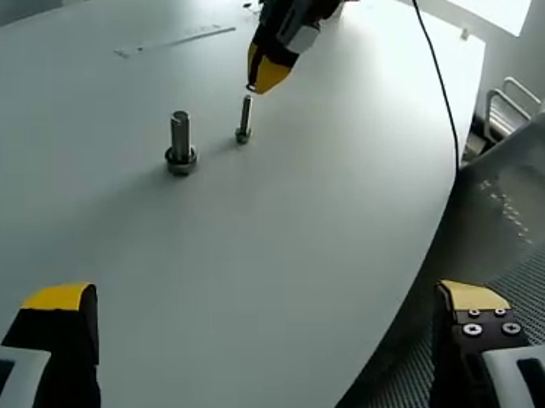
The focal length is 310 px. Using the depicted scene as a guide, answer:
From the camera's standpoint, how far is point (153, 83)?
0.44 meters

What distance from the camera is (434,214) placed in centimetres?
34.9

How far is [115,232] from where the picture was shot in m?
0.26

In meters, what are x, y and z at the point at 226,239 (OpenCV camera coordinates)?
(-0.042, 0.034, 0.284)

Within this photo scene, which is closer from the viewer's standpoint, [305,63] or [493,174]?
[493,174]

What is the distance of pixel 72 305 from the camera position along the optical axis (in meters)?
0.08

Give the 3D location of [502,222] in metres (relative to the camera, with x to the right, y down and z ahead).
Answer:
(0.312, 0.038, 0.337)

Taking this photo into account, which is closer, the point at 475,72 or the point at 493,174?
the point at 493,174

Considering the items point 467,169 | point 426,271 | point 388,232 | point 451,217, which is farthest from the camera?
point 467,169

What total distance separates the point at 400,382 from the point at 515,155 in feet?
1.16

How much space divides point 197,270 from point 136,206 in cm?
9.4

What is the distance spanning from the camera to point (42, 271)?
21.7 centimetres

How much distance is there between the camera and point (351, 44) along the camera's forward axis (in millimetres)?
737

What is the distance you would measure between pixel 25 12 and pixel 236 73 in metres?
0.89

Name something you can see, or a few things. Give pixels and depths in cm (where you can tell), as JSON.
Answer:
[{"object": "large bolt", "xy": [182, 144], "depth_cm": 30.1}, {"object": "small bolt", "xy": [242, 118]}]

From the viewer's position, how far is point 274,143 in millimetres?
387

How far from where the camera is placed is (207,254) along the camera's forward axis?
269mm

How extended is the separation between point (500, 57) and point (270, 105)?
2.57 meters
